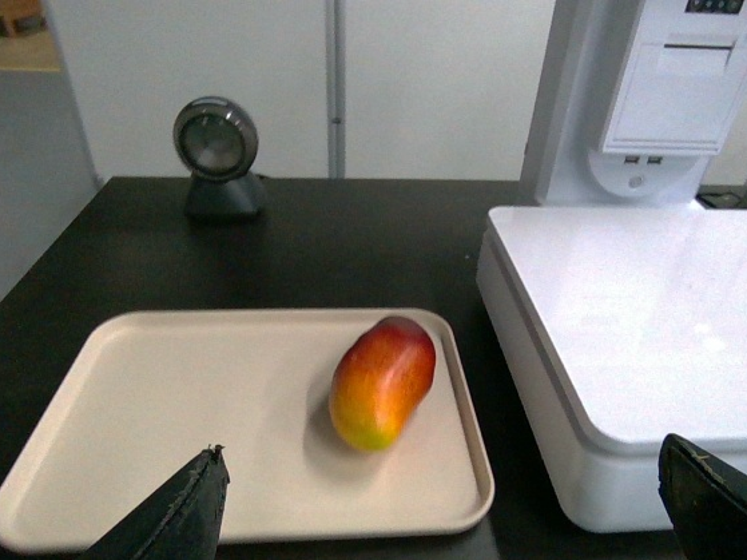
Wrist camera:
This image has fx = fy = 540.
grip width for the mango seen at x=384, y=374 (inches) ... 2.4
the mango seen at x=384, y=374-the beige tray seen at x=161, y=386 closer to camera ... mango
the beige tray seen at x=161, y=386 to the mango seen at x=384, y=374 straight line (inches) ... 7.3
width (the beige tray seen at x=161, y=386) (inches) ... 12.0
